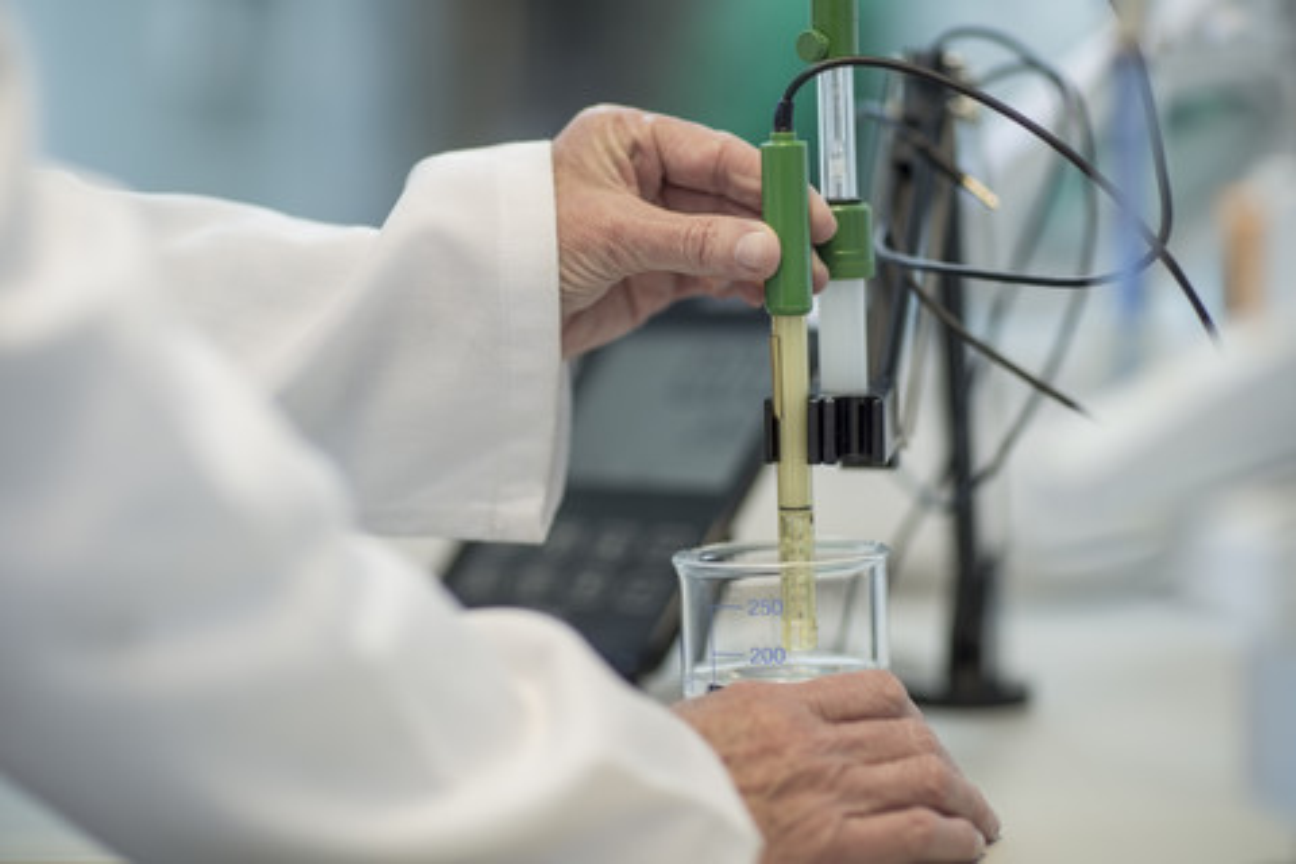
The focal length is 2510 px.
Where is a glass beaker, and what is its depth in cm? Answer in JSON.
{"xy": [757, 614], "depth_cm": 80.5}
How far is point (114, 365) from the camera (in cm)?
62.5
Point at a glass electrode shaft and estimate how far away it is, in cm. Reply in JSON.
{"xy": [789, 382], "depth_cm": 81.8}
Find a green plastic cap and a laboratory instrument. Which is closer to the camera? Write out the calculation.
Green plastic cap: at (787, 222), depth: about 81.9 cm
Laboratory instrument: at (638, 481), depth: about 118.2 cm
Depths: 81.9 < 118.2
Closer: green plastic cap
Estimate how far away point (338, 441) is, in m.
0.980
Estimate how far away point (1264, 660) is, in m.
1.044
